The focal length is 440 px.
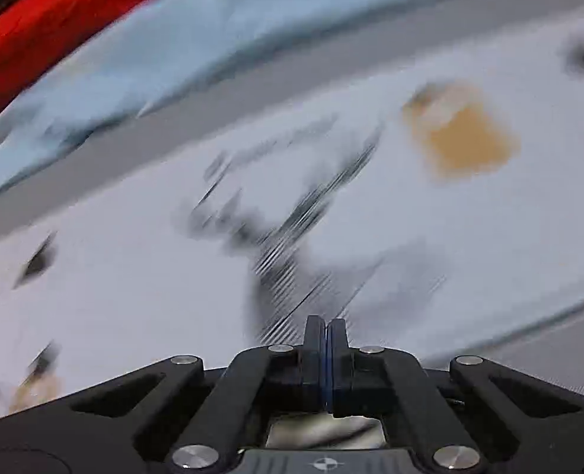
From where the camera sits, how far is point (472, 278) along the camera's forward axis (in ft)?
0.760

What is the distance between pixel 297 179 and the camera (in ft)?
1.156

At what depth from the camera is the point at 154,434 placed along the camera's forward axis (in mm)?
68

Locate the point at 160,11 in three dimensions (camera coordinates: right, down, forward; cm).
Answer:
(-19.9, -32.7, 57.2)

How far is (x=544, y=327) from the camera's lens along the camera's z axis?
0.194 m

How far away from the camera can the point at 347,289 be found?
0.262 meters

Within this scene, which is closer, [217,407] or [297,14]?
[217,407]

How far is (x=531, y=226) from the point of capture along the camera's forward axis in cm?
23.7

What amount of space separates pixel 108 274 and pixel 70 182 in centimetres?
24.8

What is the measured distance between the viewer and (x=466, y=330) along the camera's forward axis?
0.699 feet

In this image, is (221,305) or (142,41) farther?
(142,41)

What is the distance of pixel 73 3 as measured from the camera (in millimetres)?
574

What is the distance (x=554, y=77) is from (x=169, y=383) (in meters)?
0.381

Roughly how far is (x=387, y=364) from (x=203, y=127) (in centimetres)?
43.9

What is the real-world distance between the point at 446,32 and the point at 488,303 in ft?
1.148

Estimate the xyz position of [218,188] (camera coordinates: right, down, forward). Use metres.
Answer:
(-0.065, -0.042, 0.387)

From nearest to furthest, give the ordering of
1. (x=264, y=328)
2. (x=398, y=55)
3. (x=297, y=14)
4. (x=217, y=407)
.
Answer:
(x=217, y=407) < (x=264, y=328) < (x=398, y=55) < (x=297, y=14)

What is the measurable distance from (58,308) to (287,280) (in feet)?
0.758

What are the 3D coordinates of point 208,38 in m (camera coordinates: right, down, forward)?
(-0.118, -0.272, 0.563)

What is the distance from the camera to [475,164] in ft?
0.945

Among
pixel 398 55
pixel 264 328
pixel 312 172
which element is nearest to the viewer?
pixel 264 328

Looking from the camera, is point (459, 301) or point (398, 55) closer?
point (459, 301)

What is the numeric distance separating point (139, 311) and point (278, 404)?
0.256m
